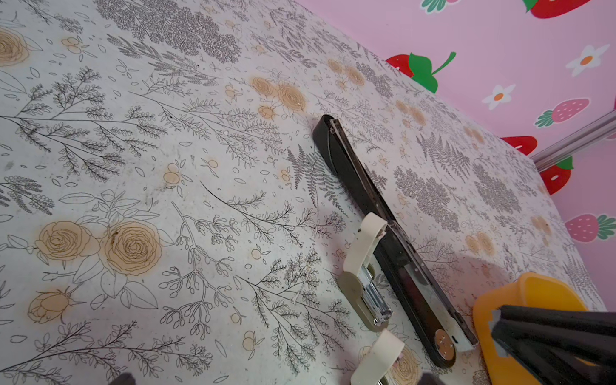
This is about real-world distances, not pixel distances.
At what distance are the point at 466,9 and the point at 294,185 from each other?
1.671ft

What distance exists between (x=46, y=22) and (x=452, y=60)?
0.68m

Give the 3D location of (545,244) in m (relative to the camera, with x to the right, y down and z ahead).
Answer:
(0.466, 0.101, 0.611)

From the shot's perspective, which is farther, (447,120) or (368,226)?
(447,120)

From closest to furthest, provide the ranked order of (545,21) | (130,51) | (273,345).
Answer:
(273,345) → (130,51) → (545,21)

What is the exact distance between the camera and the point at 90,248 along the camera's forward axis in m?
0.18

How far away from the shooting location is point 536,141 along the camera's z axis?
0.84 meters

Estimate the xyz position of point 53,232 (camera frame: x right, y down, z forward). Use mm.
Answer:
(-167, 24, 169)

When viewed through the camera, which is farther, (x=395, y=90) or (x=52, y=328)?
(x=395, y=90)

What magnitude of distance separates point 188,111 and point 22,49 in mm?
131

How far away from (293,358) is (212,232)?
116 mm

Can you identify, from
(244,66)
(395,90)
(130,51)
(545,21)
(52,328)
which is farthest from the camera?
(545,21)

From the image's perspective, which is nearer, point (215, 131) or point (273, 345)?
point (273, 345)

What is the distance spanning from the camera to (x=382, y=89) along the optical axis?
1.785ft

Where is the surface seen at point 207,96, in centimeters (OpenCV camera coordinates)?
(-10.8, -9.3, 30.3)

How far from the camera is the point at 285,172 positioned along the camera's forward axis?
312mm

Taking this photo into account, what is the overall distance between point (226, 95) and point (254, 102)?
0.04m

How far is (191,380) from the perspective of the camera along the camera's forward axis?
17.1 cm

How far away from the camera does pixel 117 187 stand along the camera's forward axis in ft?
0.67

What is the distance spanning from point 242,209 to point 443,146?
0.45 metres

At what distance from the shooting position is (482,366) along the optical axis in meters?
0.33

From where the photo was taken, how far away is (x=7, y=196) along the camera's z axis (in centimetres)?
16.5

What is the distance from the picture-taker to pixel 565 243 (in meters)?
0.67
